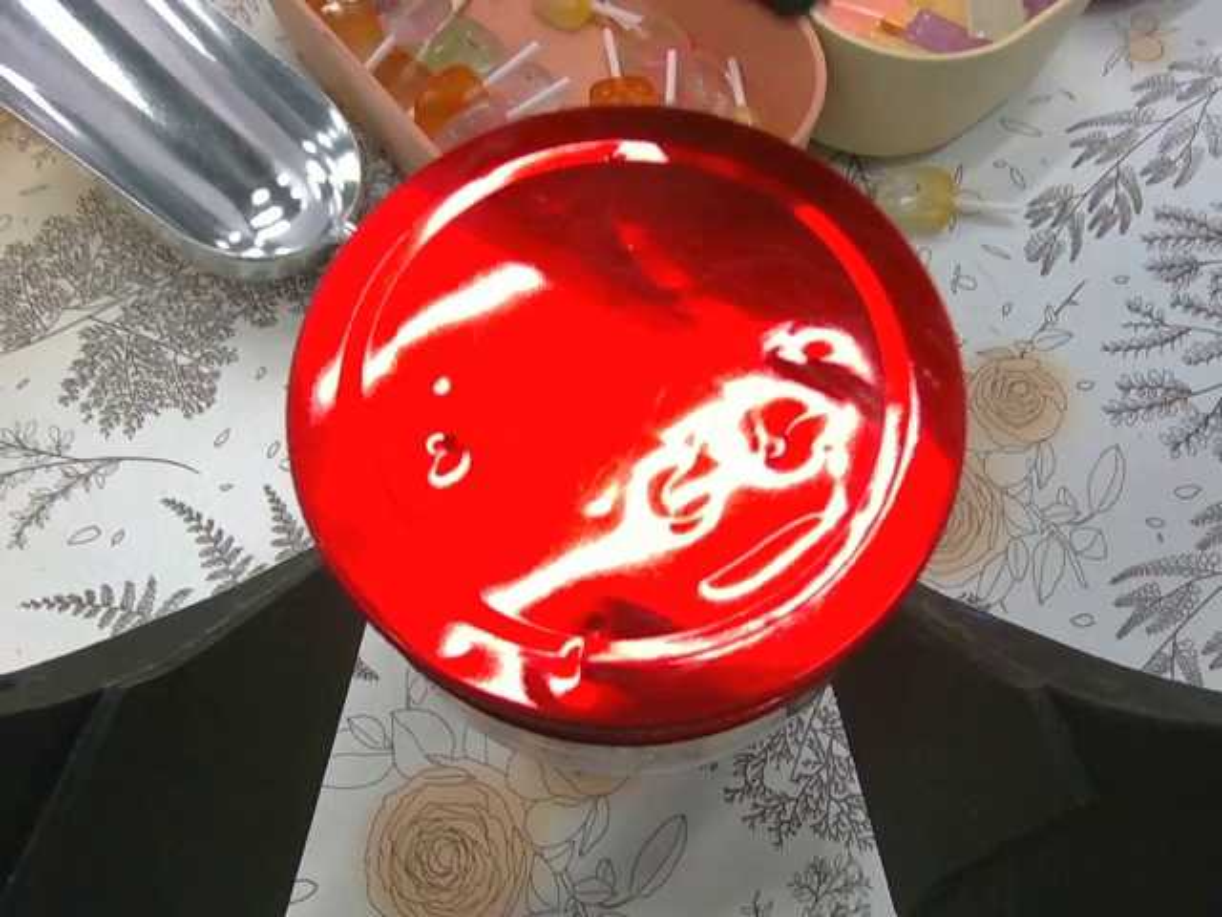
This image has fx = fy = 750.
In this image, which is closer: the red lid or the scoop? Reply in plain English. Of the red lid and the scoop, the one in front from the camera's view is the red lid.
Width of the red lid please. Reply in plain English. The width across the red lid works out to 0.070 m.
